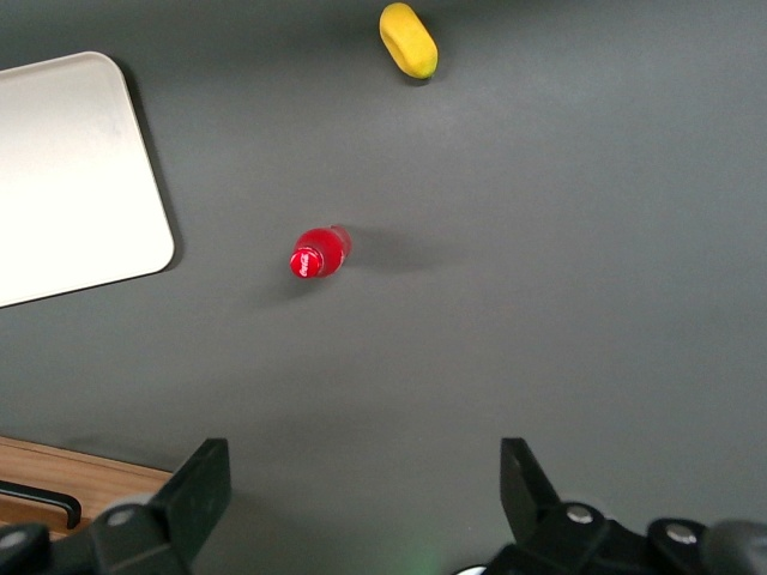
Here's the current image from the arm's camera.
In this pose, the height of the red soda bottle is seventeen centimetres.
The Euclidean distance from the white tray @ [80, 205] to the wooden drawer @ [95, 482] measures thirty-six centimetres.
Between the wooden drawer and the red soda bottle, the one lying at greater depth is the wooden drawer.
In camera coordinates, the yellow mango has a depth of fifty-two centimetres.
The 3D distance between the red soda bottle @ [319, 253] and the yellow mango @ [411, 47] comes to twenty-seven centimetres.
